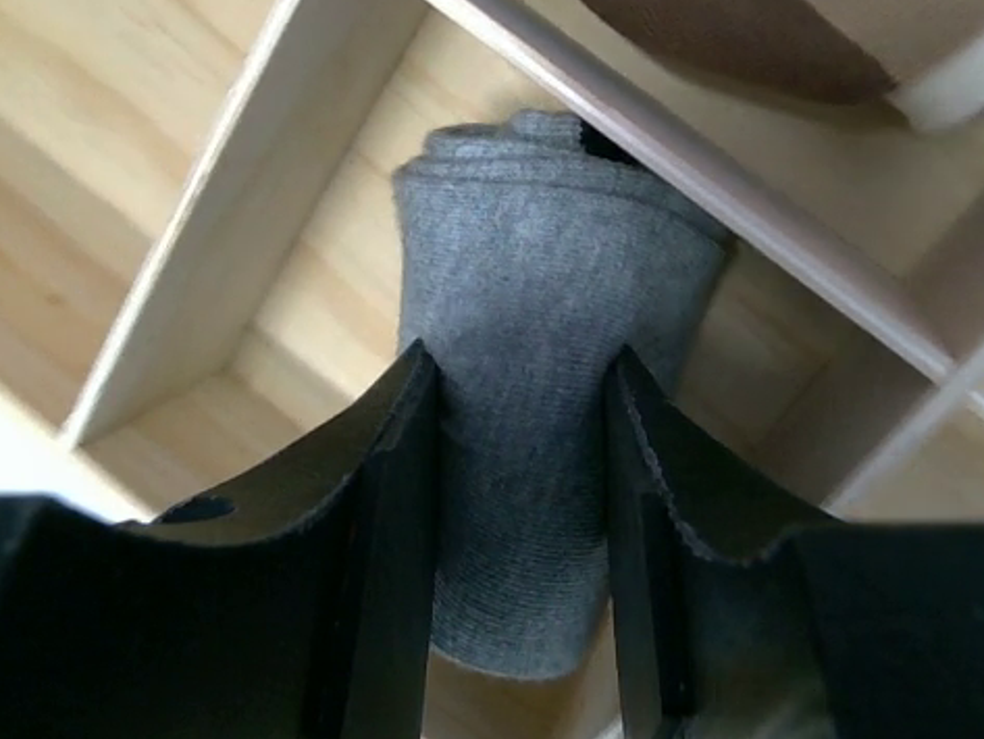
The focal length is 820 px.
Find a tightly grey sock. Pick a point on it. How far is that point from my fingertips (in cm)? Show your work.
Where the fingertips would meet: pixel (530, 358), depth ≈ 14.9 cm
Tightly grey sock: pixel (554, 255), depth ≈ 12.3 cm
Ahead = object depth − fingertip depth = 12.3 − 14.9 = -2.6 cm
Right of the fingertips ≈ 0.5 cm
Down from the fingertips ≈ -1.9 cm
Total distance = √(ahead² + right² + down²) = √((-2.6)² + 0.5² + (-1.9)²) = 3.3 cm
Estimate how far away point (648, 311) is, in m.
0.133
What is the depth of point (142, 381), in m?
0.157
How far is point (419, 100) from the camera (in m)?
0.166
